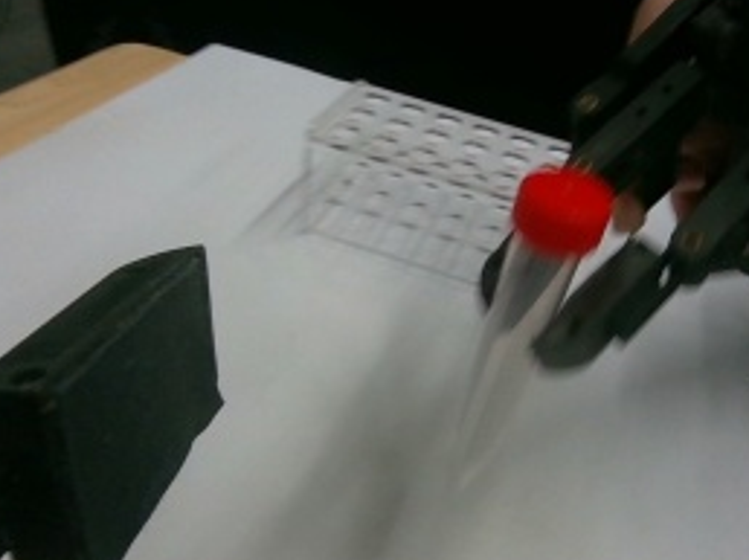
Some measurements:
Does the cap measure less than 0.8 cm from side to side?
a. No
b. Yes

a

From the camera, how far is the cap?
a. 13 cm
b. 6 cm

a

